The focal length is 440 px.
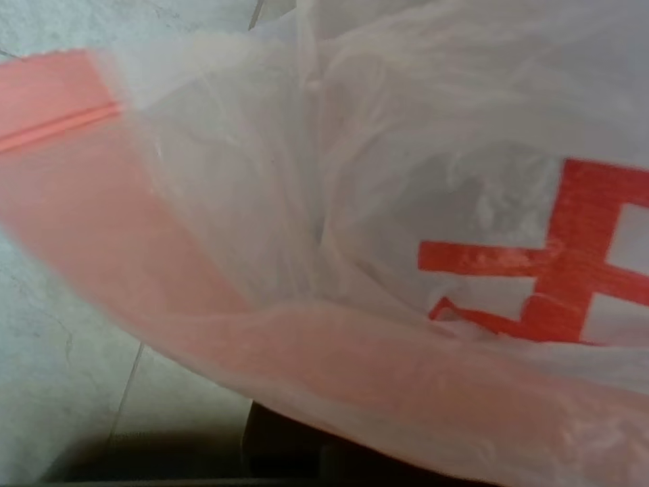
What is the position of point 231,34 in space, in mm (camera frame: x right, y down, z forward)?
(-60, -132, 280)

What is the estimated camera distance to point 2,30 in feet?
0.924

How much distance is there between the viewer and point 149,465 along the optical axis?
1.777ft

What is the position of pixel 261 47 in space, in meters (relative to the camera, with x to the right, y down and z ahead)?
(-0.041, -0.125, 0.281)

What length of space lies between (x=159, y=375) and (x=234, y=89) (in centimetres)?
32.6

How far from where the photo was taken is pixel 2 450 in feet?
1.794

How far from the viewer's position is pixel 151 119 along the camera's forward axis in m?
0.304

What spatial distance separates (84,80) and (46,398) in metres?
0.383

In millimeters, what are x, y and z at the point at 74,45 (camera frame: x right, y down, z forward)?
(-163, -129, 288)

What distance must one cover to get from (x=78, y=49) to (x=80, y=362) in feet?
1.069

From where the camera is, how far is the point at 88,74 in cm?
29.3

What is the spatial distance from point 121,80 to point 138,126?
1.21 inches

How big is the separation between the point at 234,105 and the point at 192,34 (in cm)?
5.0

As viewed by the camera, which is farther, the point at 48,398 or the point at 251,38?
the point at 48,398

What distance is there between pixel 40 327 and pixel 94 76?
0.897 feet

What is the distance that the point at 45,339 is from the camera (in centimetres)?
44.7

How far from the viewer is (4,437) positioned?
20.96 inches

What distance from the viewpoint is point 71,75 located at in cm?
29.4

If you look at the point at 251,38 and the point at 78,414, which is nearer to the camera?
the point at 251,38

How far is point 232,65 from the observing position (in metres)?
0.287
